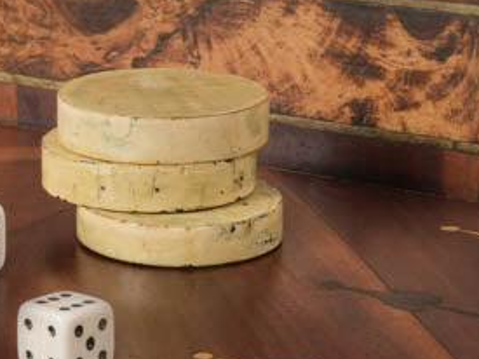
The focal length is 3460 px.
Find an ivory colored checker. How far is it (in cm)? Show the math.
Position in the image: (162, 115)
Edges: (60, 114), (267, 115)
Apparent span = √((267 − 60)² + (115 − 114)²) = 207 px
Real span ≈ 3.0 cm
Depth = focal length × real span / apparent span = 3460 × 3.0 / 207 = 50.1 cm
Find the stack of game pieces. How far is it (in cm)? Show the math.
Position in the image: (164, 166)
Edges: (60, 124), (281, 215)
Apparent span = √((281 − 60)² + (215 − 124)²) = 239 px
Real span ≈ 3.5 cm
Depth = focal length × real span / apparent span = 3460 × 3.5 / 239 = 50.7 cm
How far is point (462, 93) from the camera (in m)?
0.534
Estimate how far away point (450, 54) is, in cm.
53.4
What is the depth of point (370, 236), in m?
0.521
